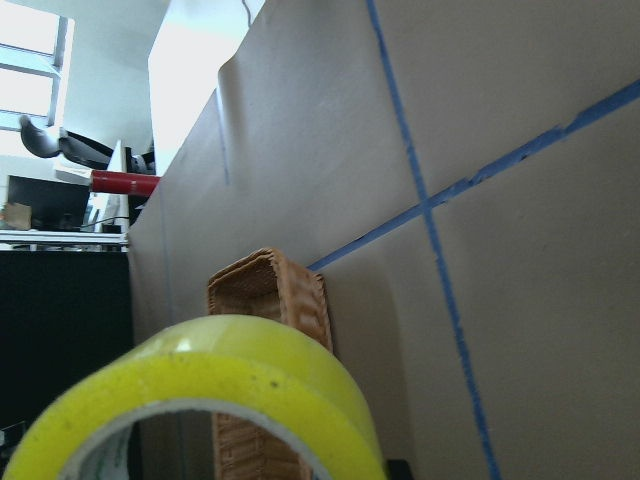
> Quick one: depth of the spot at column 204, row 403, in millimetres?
108 millimetres
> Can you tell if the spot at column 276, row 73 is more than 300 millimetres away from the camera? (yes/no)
yes
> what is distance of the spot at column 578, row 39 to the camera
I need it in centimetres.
29.3 centimetres
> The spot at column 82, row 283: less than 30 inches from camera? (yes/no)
no
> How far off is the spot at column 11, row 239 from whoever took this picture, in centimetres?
128.9 centimetres
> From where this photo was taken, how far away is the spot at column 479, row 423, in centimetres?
34.9 centimetres
